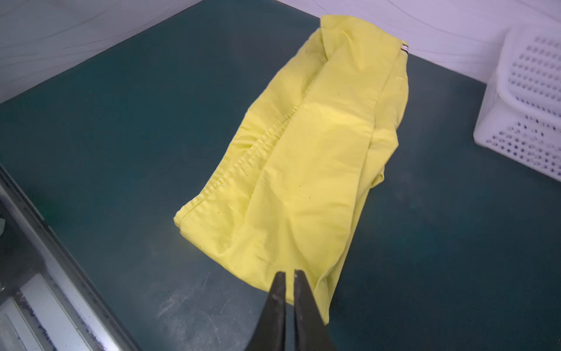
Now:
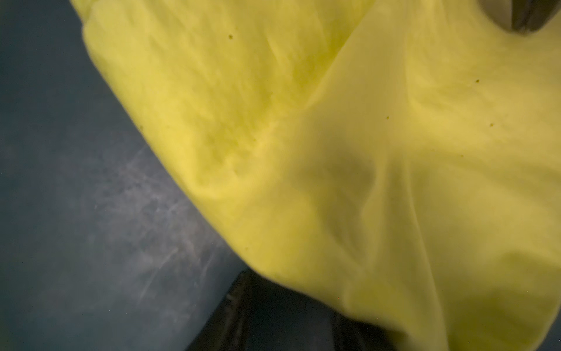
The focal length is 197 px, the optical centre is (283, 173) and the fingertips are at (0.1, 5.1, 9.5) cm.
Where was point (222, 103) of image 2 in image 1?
[220, 230]
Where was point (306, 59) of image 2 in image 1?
[242, 206]
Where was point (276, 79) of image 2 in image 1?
[234, 216]
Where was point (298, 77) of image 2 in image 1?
[241, 212]
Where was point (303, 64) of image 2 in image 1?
[241, 207]
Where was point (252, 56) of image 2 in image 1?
[225, 213]
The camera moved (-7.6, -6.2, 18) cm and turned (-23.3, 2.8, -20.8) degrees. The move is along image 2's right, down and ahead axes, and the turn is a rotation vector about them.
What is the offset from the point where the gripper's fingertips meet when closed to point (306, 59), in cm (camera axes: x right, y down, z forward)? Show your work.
Same point in image 1: (242, 206)
Lens distortion: small
Without the rotation = (242, 206) rotated by (23.3, -2.8, 20.8) degrees = (236, 107)
Shift in x = 236 - 306 = -70 px
Pixels from centre = 236 - 283 = -47 px
Depth = (focal length * move right - pixels from centre * move ahead) / shift = (197 * (-7.6) - (-47) * 18) / (-70) = (-1497.2 - (-846)) / (-70) = -651.2 / (-70) = 9.3 cm
Right of the camera ≈ 1.1 cm
Down from the camera ≈ -5.0 cm
From the fingertips = (right, down, depth) - fingertips = (1.1, -5.0, 9.3) - (0.1, 5.1, 9.5) = (1.0, -10.1, -0.2) cm
Between the fingers? no
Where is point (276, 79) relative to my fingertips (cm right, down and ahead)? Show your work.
Same point in image 1: (234, 216)
Lens distortion: small
Without the rotation = (234, 216) rotated by (23.3, -2.8, 20.8) degrees = (225, 114)
Shift in x = 225 - 276 = -51 px
Pixels from centre = 225 - 283 = -58 px
Depth = (focal length * move right - pixels from centre * move ahead) / shift = (197 * (-7.6) - (-58) * 18) / (-51) = (-1497.2 - (-1044)) / (-51) = -453.2 / (-51) = 8.9 cm
Right of the camera ≈ -0.3 cm
Down from the camera ≈ -3.9 cm
From the fingertips = (right, down, depth) - fingertips = (-0.3, -3.9, 8.9) - (0.1, 5.1, 9.5) = (-0.4, -9.0, -0.6) cm
Between the fingers? no
